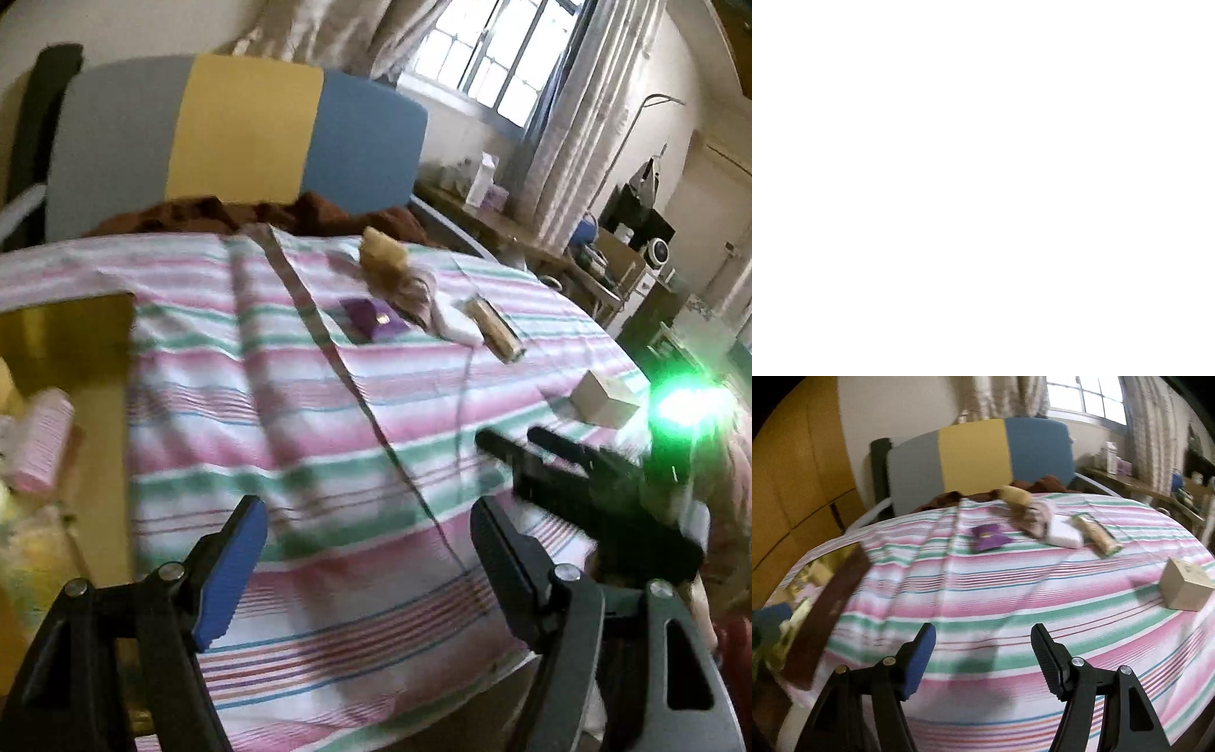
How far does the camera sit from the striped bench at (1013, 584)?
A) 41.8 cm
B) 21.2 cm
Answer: B) 21.2 cm
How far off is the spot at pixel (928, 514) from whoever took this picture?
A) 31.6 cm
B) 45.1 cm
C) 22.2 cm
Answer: B) 45.1 cm
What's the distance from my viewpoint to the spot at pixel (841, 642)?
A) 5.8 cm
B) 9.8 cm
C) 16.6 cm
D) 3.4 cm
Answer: C) 16.6 cm
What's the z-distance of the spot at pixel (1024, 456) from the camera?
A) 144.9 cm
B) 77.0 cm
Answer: B) 77.0 cm
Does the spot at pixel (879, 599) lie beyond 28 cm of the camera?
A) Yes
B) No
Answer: B) No
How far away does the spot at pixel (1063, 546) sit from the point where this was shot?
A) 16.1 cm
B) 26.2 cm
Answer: B) 26.2 cm
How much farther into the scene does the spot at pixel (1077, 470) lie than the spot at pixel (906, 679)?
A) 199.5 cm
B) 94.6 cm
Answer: B) 94.6 cm
